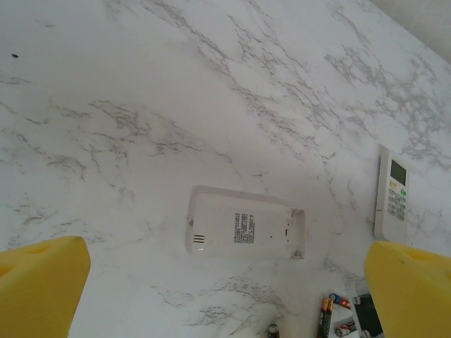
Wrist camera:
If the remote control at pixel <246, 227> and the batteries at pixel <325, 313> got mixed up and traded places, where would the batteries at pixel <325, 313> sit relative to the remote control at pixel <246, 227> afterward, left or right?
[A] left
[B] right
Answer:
A
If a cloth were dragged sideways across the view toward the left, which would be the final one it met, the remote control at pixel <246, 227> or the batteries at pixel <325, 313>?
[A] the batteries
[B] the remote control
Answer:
B
